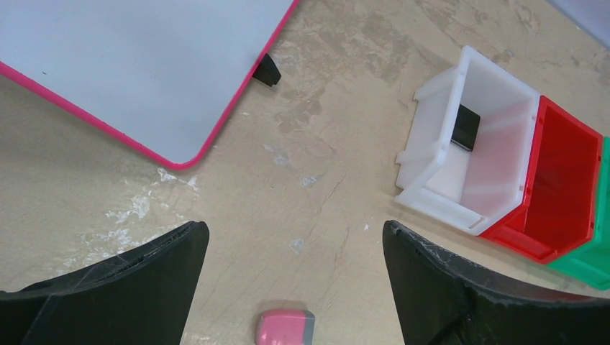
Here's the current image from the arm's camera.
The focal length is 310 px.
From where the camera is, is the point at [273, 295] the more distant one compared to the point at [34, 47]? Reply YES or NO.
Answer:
YES
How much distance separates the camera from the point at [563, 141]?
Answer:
approximately 41 centimetres
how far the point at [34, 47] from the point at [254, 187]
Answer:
approximately 19 centimetres
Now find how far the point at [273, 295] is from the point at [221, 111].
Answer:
approximately 19 centimetres
